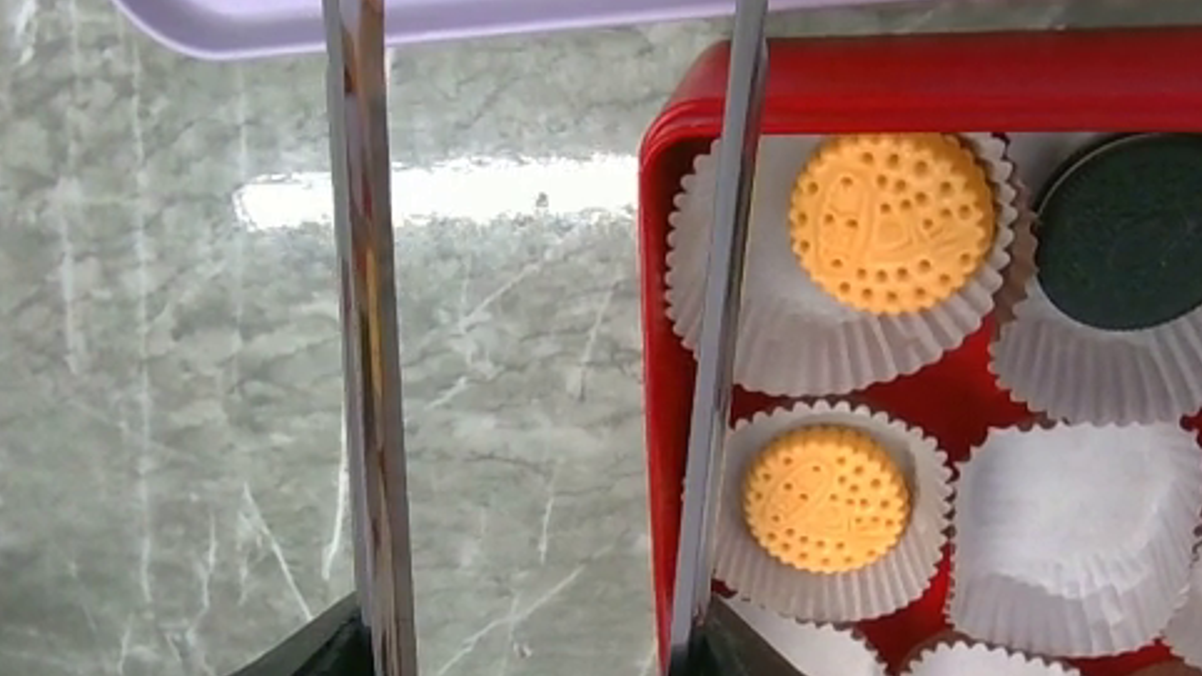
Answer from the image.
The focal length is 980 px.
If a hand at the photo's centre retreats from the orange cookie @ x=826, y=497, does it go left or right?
left
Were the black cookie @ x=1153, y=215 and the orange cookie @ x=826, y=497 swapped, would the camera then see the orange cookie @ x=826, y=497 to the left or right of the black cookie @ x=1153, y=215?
right
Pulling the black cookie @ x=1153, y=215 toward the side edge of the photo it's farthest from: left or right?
left
